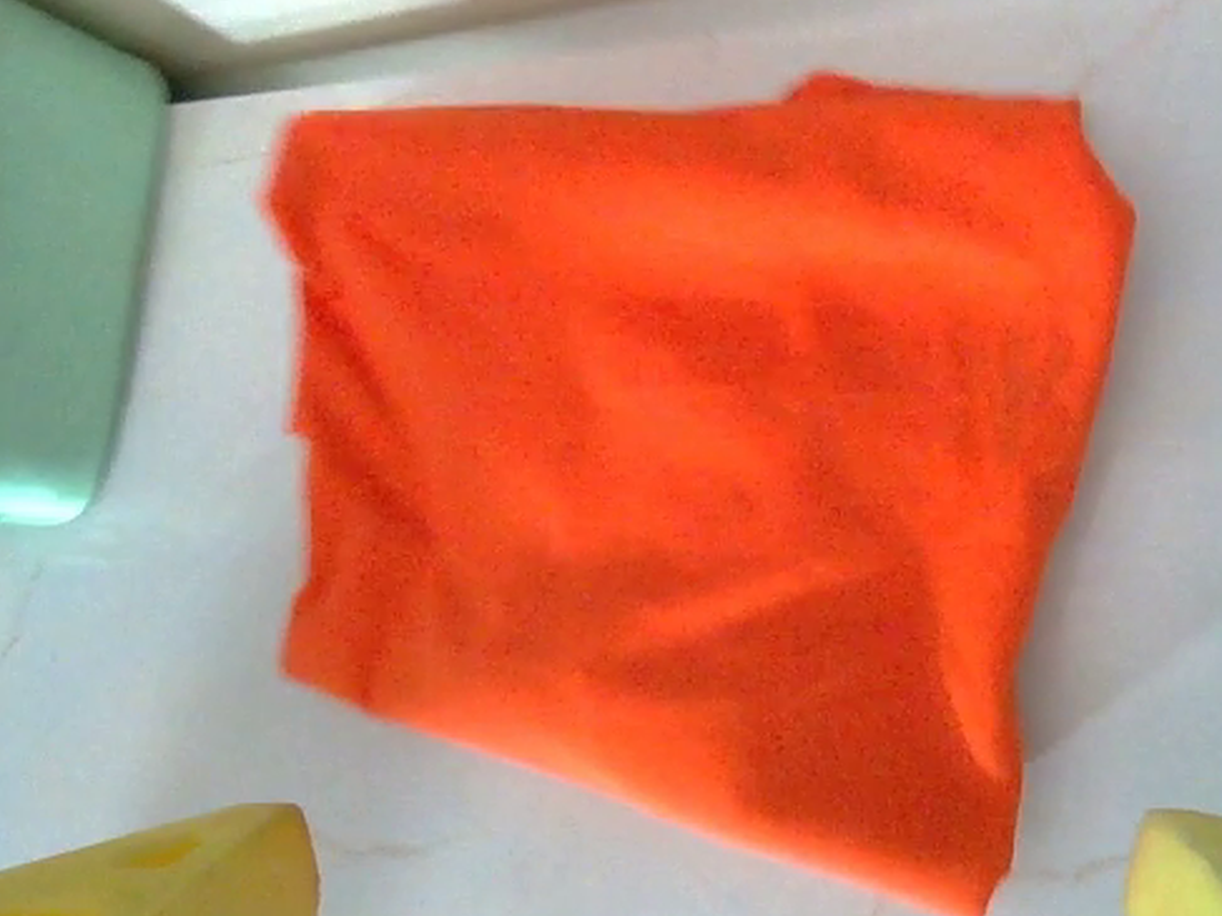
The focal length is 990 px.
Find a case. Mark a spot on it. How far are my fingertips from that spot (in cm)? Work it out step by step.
Where the fingertips would meet: pixel (722, 854), depth: about 9.4 cm
Case: pixel (13, 252), depth: about 39.7 cm
Forward = object depth - fingertip depth = 39.7 - 9.4 = 30.3 cm
Right of the fingertips: about -28.4 cm
Down from the fingertips: about -13.5 cm
Total distance = sqrt(forward^2 + right^2 + down^2) = sqrt(30.3^2 + (-28.4)^2 + (-13.5)^2) = 43.7 cm
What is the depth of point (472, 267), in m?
0.297
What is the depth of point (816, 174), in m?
0.244
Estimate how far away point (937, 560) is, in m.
0.238
